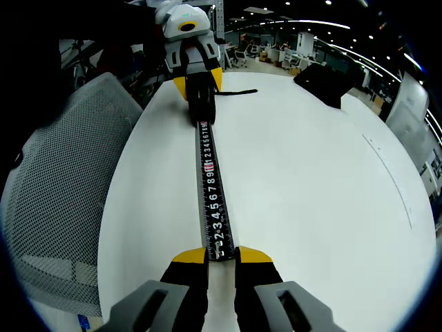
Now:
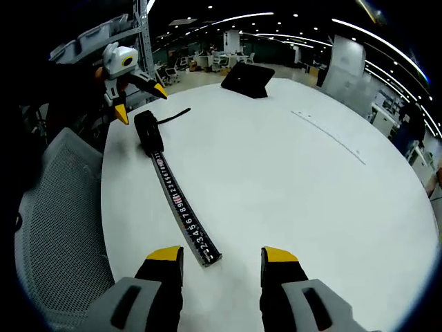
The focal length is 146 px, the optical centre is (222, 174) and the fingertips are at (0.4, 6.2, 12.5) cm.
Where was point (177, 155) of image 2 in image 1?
[227, 130]
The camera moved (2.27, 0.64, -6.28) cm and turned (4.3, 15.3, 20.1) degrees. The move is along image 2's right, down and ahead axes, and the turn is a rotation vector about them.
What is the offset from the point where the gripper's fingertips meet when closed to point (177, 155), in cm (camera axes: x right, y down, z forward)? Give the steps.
Match in image 1: (227, 130)
Lens distortion: small
Corrected for the turn = (227, 130) rotated by (-4.3, -15.3, -20.1) degrees = (174, 148)
Parallax in y = 148 − 155 = -7 px, too small to triangulate
Estimated depth ≈ 29.4 cm
Right of the camera ≈ -9.4 cm
Down from the camera ≈ -4.1 cm
Offset = (right, down, depth) − fingertips = (-9.4, -4.1, 29.4) − (0.4, 6.2, 12.5) = (-9.8, -10.3, 16.9) cm
Would the fingertips close on that exact spot? no
